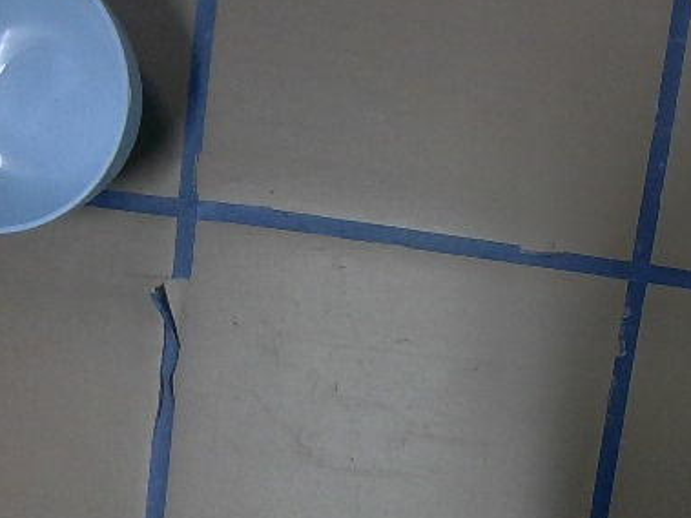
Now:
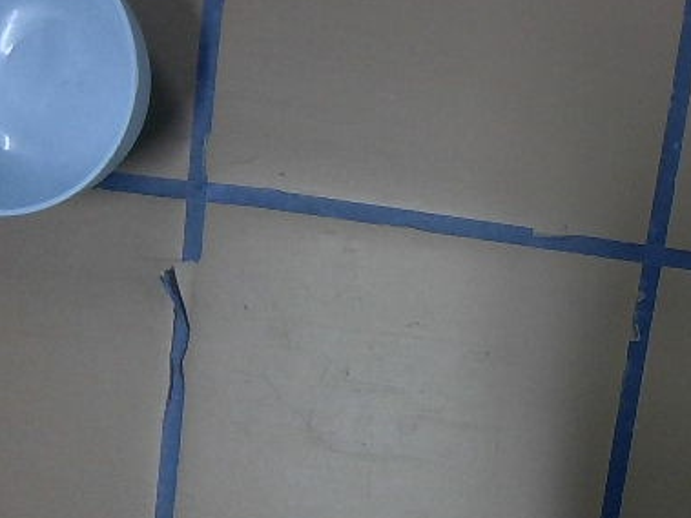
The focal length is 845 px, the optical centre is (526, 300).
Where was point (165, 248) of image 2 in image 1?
[155, 266]
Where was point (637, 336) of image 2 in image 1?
[623, 352]
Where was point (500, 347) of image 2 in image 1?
[488, 363]
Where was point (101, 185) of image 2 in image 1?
[92, 203]
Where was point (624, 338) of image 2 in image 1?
[610, 354]
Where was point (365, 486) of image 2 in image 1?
[354, 501]
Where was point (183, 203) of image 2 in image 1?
[174, 220]
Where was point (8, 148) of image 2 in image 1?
[0, 166]
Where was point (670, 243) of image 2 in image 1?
[655, 260]
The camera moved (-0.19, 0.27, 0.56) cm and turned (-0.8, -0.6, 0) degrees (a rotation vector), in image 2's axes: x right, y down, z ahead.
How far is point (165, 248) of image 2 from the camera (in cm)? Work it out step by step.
Match in image 1: (155, 266)
Lens distortion: small
Without the rotation = (155, 266) rotated by (0.8, 0.6, 0) degrees = (165, 254)
Shift in y = 254 − 248 = 6 px, too small to triangulate
Depth ≈ 44.1 cm
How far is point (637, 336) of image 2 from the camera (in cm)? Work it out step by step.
Match in image 1: (623, 352)
Lens distortion: small
Without the rotation = (623, 352) rotated by (0.8, 0.6, 0) degrees = (632, 340)
Shift in x = 632 − 637 = -5 px, too small to triangulate
Depth ≈ 44.6 cm
